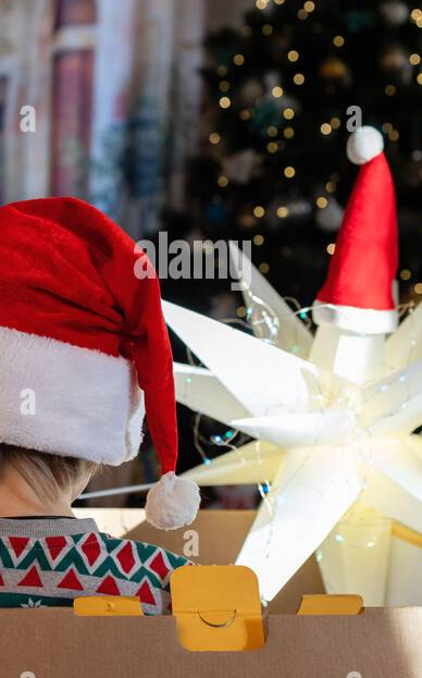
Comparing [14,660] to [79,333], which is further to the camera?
[79,333]

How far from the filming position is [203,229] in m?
4.23

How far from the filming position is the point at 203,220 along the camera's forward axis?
4.31m

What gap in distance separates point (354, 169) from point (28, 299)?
2.91 meters

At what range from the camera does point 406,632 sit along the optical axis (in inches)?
24.0

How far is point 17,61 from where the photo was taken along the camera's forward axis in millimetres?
5050

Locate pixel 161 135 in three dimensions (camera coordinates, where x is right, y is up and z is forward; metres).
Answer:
(-0.19, 0.78, 4.94)

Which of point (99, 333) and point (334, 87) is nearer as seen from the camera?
point (99, 333)

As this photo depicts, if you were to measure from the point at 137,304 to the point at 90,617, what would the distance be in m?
0.30

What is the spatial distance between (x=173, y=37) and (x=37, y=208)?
4214mm

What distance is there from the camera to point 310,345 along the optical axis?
40.2 inches

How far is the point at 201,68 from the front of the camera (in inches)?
176

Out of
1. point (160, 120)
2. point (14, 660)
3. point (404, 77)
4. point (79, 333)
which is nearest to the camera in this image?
point (14, 660)

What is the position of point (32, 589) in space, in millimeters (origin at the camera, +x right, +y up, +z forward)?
(-118, -165, 855)

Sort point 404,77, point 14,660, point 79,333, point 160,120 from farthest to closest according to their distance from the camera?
point 160,120 > point 404,77 > point 79,333 > point 14,660

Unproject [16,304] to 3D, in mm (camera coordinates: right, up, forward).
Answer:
(-131, 24, 870)

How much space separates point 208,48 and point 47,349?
11.7 ft

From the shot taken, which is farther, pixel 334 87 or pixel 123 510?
pixel 334 87

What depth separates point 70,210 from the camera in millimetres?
866

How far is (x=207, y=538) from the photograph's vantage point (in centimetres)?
100

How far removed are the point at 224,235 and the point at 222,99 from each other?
44 centimetres

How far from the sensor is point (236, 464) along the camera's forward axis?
0.96 metres

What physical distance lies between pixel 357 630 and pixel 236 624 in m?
0.06
